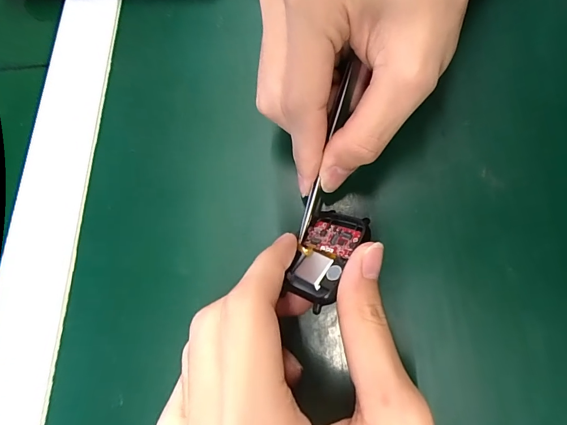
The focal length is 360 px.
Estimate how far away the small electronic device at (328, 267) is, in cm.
17.3
